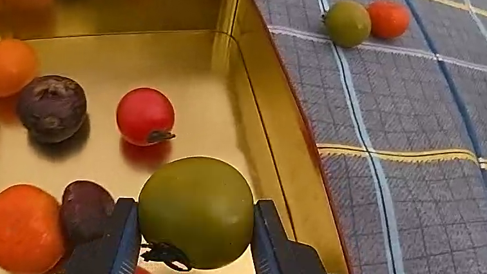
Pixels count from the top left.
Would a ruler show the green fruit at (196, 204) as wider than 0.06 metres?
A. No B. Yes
A
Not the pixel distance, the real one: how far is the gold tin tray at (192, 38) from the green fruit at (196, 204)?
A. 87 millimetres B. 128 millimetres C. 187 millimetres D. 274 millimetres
C
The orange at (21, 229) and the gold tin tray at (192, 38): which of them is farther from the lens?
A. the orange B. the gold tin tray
B
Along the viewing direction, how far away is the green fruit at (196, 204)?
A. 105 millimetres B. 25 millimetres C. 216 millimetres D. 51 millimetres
A
